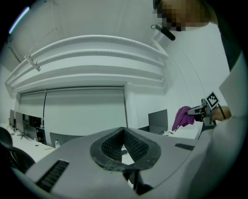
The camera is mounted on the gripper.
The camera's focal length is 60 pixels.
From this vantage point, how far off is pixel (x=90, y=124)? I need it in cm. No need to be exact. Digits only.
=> 86
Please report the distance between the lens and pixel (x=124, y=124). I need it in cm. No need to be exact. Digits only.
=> 102
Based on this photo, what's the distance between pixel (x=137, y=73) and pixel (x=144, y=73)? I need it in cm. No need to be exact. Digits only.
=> 18
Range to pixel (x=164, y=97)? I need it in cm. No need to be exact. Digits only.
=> 125
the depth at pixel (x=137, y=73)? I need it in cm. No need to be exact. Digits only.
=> 114
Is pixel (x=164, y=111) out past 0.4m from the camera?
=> yes
